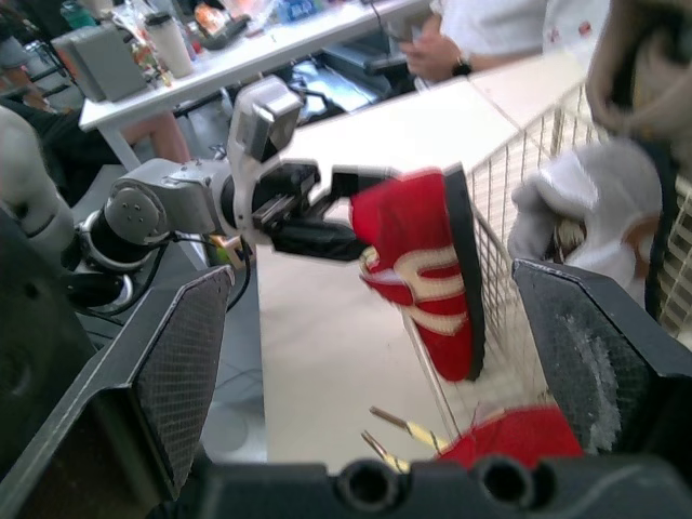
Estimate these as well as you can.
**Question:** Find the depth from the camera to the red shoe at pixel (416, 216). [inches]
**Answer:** It's roughly 8.6 in from the lens.

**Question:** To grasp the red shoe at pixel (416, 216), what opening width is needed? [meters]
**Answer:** 0.059 m

